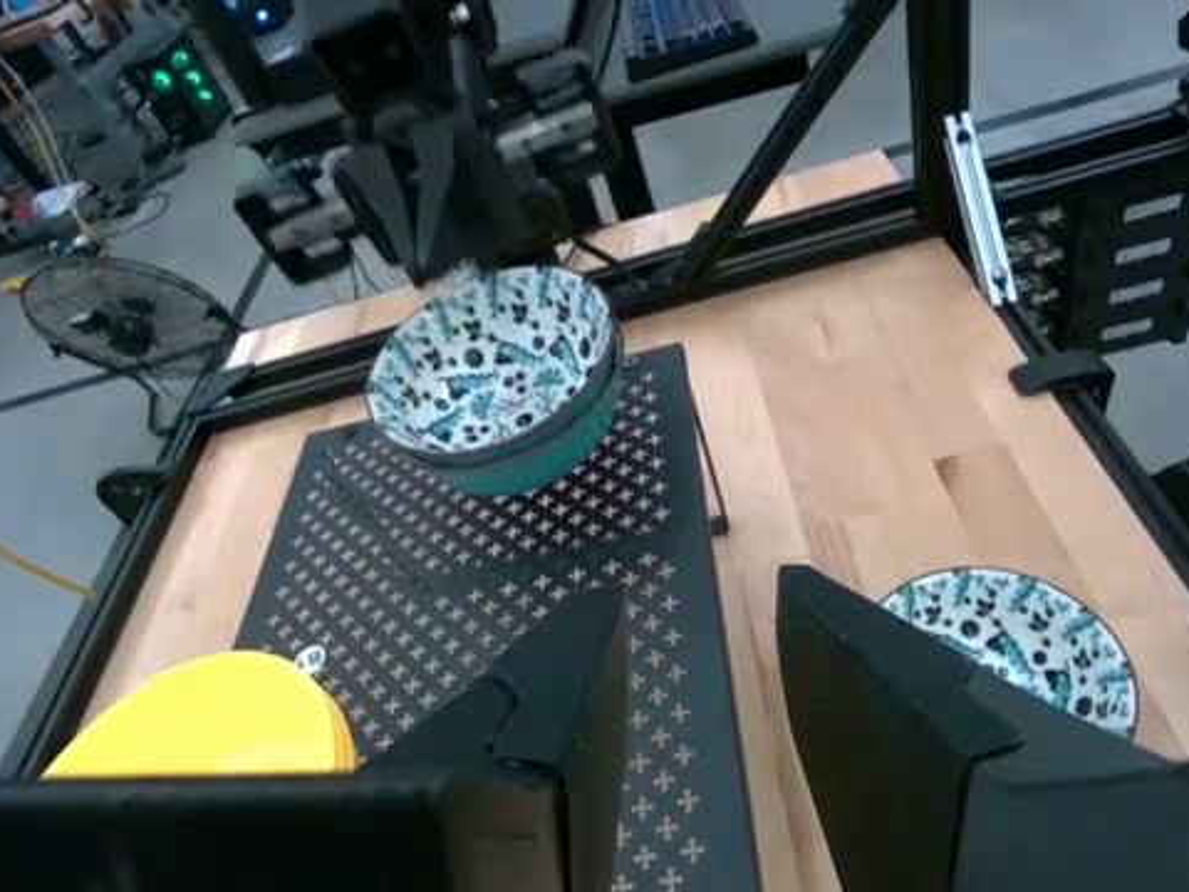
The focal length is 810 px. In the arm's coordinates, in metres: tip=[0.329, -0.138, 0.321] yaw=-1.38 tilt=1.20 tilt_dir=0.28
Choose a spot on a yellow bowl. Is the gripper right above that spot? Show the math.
Yellow bowl: at (229, 717)
Where the gripper would land: below the picture
Offset right in the picture ≈ -0.179 m
Offset up in the picture ≈ 0.074 m
Picture right, in the arm's axes = (cos(yaw), sin(yaw)) = (cos(-1.38), sin(-1.38)) = (0.190, -0.982)
Picture up, in the arm's axes = (-sin(yaw), cos(yaw)) = (0.982, 0.190)
Move = offset right × picture right + offset up × picture up = -0.179 × (0.190, -0.982) + 0.074 × (0.982, 0.190) = (0.039, 0.190) m
New position = tip + move = (0.329, -0.138) + (0.039, 0.190) = (0.368, 0.052) m
Length of the move = √(0.039² + 0.190²) = 0.194 m
Lined up (within 0.02 m)? 0.194 ≥ 0.02, so no
